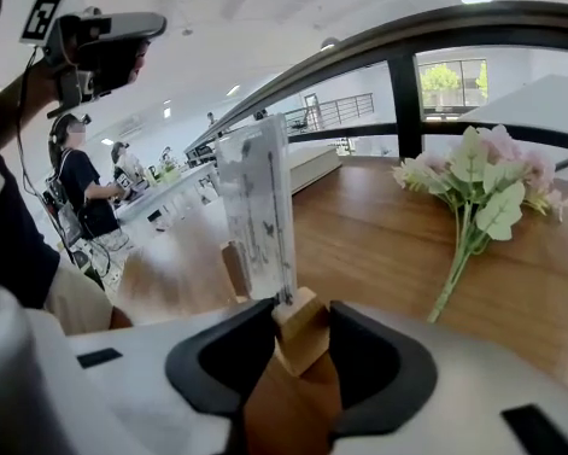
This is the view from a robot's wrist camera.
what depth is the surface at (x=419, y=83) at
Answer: Estimated at 25.3 centimetres.
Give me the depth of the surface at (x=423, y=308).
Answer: Approximately 10.5 centimetres.
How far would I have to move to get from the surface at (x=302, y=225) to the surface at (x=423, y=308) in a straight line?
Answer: roughly 17.8 centimetres
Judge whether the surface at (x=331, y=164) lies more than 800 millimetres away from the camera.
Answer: no
